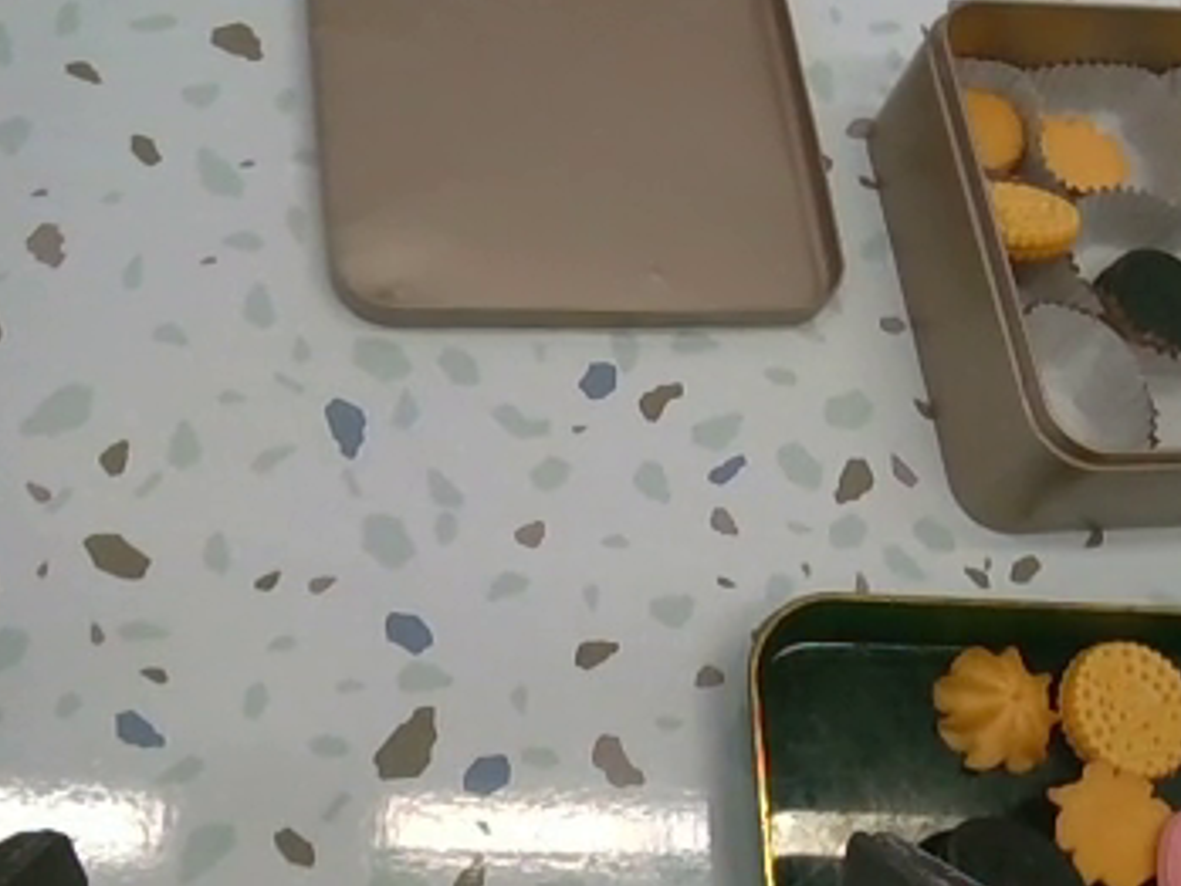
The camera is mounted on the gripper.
Compute the norm of the vector from the orange cookie at (1111, 816) to the dark round at (1152, 289). [meters]
0.210 m

Jaw opening for the orange cookie at (1111, 816)? [meters]
0.034 m

Identify whichever of the orange cookie at (1111, 816) and the dark round at (1152, 289) lies farther from the camera.
The dark round

